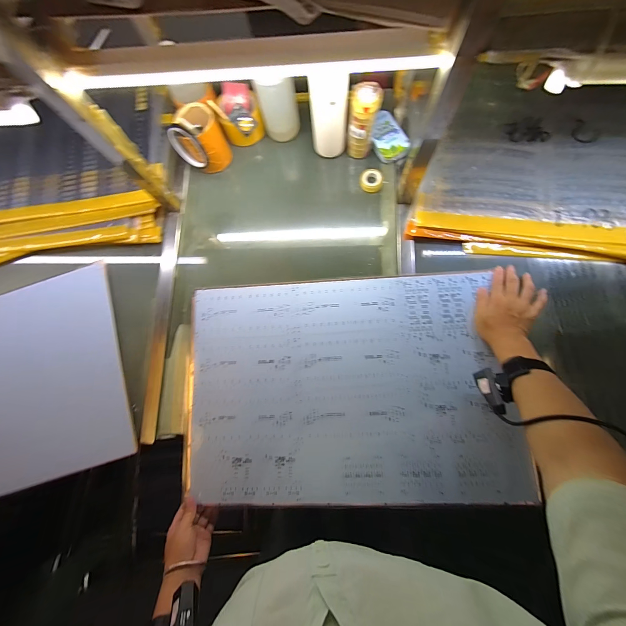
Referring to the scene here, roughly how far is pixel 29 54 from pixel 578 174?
0.887m

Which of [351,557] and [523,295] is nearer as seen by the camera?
[351,557]

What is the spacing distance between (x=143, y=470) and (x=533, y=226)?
1.369 m

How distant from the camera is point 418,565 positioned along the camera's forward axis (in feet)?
0.928

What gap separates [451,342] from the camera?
0.539 metres

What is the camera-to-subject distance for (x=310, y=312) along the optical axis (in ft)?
1.863

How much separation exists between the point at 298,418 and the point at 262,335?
0.175 metres

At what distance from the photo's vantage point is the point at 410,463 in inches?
19.82

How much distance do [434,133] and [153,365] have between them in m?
0.645

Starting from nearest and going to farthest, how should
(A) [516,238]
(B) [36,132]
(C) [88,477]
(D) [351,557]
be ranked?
(D) [351,557]
(A) [516,238]
(B) [36,132]
(C) [88,477]

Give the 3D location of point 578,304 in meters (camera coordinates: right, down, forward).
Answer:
(0.505, -0.016, 0.536)

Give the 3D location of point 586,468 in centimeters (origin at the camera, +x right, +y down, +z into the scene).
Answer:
(30.2, 17.2, 31.1)

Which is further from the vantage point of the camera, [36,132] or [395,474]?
[36,132]

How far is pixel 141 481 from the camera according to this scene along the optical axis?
1.014 m

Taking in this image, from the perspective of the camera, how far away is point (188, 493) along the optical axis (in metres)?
0.513

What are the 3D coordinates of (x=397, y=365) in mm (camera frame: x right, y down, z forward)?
(162, 101, 537)

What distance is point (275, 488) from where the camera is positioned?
51.3 cm

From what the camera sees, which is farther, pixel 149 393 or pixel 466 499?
pixel 149 393

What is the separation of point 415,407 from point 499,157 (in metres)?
0.529

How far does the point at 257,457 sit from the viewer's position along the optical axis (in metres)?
0.526

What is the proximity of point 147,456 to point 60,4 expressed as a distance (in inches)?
46.45

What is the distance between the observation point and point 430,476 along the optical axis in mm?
496

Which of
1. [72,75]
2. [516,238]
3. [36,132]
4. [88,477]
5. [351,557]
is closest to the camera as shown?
[351,557]
